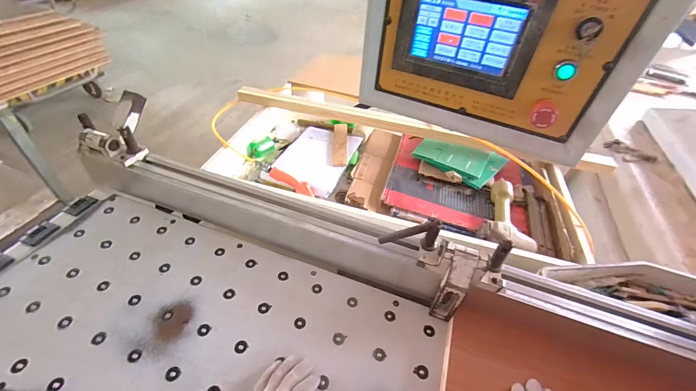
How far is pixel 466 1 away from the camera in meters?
0.45

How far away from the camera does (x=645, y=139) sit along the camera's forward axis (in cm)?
118.8

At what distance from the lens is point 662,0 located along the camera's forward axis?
0.36m

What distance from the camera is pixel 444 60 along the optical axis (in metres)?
0.51

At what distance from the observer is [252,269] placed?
65.0cm

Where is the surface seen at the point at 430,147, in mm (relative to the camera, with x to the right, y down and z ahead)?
(272, -160, 1021)

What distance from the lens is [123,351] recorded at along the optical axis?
1.710 ft

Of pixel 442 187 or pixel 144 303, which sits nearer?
pixel 144 303

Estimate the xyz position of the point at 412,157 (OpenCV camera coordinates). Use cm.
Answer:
(21.7, -12.7, 104.7)

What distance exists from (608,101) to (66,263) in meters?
0.99

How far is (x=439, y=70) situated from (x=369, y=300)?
44.6cm

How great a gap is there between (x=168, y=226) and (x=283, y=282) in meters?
0.32

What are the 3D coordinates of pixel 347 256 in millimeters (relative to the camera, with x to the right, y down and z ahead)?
(-1, 145, 739)

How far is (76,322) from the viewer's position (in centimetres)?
54.8

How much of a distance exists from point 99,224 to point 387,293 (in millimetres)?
661

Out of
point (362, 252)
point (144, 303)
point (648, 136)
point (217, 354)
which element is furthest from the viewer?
point (648, 136)

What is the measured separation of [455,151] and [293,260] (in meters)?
0.65

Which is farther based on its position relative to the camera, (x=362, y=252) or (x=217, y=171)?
(x=217, y=171)

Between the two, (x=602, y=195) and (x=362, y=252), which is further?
(x=602, y=195)

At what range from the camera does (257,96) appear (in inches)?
42.80

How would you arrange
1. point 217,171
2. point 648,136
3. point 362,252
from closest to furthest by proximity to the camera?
1. point 362,252
2. point 217,171
3. point 648,136

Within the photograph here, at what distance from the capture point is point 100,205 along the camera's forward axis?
0.74m

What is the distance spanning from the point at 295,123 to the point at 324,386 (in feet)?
3.12
